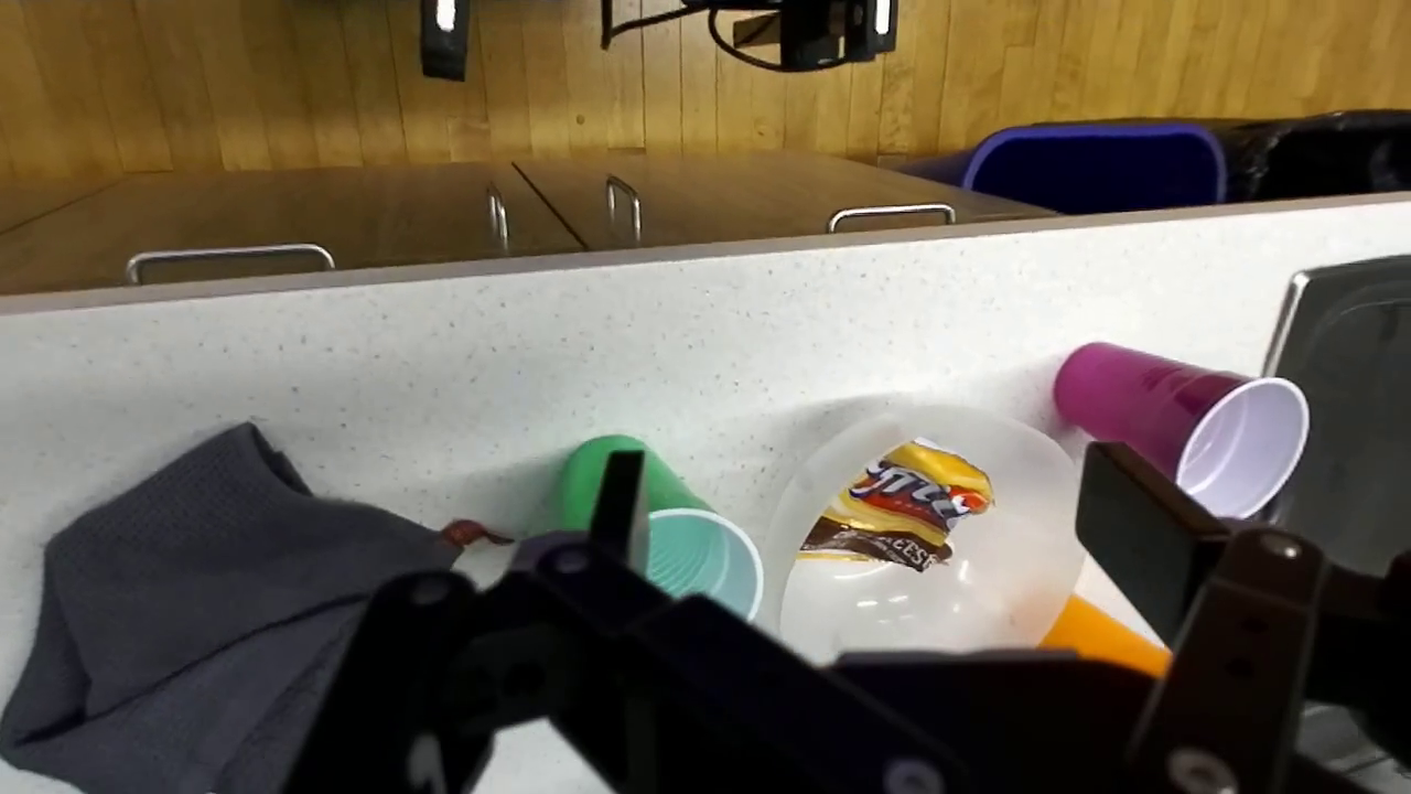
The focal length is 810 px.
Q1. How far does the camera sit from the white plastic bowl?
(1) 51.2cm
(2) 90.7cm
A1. 1

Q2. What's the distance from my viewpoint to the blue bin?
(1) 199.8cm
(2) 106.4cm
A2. 2

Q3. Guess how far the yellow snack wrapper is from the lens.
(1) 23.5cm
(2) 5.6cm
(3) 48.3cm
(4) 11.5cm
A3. 3

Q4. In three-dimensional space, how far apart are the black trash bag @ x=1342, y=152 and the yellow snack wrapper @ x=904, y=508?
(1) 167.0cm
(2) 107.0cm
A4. 2

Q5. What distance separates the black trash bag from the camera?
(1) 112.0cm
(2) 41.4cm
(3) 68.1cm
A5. 1

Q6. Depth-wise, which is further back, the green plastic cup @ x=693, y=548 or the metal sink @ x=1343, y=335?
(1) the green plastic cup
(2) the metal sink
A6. 2

